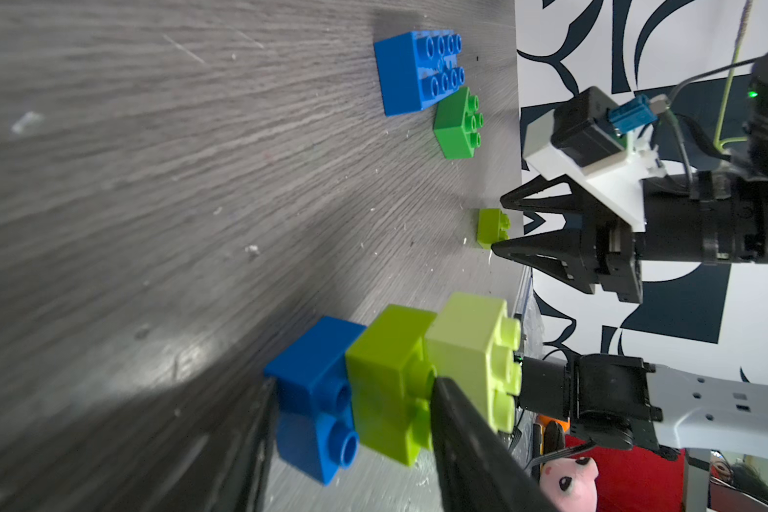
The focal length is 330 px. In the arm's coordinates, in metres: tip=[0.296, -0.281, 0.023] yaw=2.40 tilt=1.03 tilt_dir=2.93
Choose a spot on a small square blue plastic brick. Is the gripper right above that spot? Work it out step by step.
Small square blue plastic brick: pixel (318, 439)
Where the gripper would land: (344, 399)
Gap right in the picture ≈ -0.018 m
Gap up in the picture ≈ 0.001 m
Picture right, in the arm's axes = (cos(yaw), sin(yaw)) = (cos(2.40), sin(2.40)) = (-0.737, 0.675)
Picture up, in the arm's axes = (-sin(yaw), cos(yaw)) = (-0.675, -0.737)
Move = gap right × picture right + gap up × picture up = -0.018 × (-0.737, 0.675) + 0.001 × (-0.675, -0.737) = (0.013, -0.013) m
Goal = tip + move = (0.296, -0.281) + (0.013, -0.013) = (0.309, -0.294) m
Distance to move = √(0.013² + (-0.013)²) = 0.018 m
Lined up (within 0.02 m)? 0.018 < 0.02, so yes
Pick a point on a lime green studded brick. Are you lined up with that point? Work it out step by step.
Lime green studded brick: pixel (390, 372)
Where the gripper would land: (344, 399)
Gap right in the picture ≈ -0.006 m, ignoring height (the point only appears right of the landing spot because of the viewpoint)
Gap up in the picture ≈ 0.015 m
Picture right, in the arm's axes = (cos(yaw), sin(yaw)) = (cos(2.40), sin(2.40)) = (-0.737, 0.675)
Picture up, in the arm's axes = (-sin(yaw), cos(yaw)) = (-0.675, -0.737)
Move = gap right × picture right + gap up × picture up = -0.006 × (-0.737, 0.675) + 0.015 × (-0.675, -0.737) = (-0.006, -0.015) m
Goal = tip + move = (0.296, -0.281) + (-0.006, -0.015) = (0.290, -0.296) m
Distance to move = √((-0.006)² + (-0.015)²) = 0.016 m
Lined up (within 0.02 m)? 0.016 < 0.02, so yes
